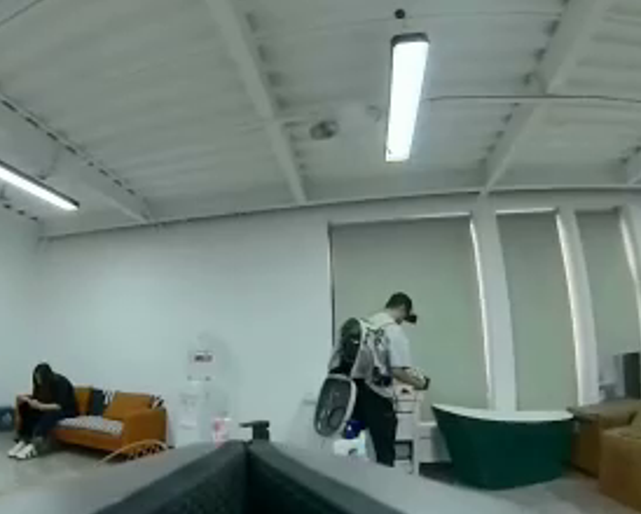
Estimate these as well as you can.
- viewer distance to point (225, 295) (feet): 12.1
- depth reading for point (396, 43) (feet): 5.3
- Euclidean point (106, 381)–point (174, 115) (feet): 10.2
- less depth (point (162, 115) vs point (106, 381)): point (162, 115)
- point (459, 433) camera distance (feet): 8.6
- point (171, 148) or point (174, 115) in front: point (174, 115)
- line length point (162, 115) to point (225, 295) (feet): 6.5
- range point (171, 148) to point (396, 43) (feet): 6.9
